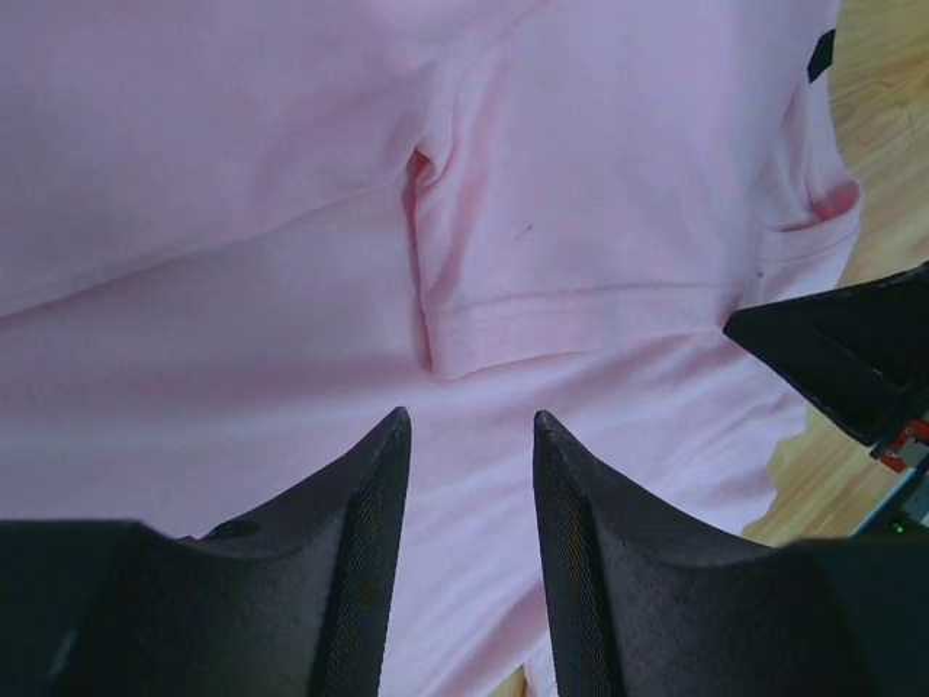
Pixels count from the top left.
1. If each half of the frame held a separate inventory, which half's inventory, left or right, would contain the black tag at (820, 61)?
Right.
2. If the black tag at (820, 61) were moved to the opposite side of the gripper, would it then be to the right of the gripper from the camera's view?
No.
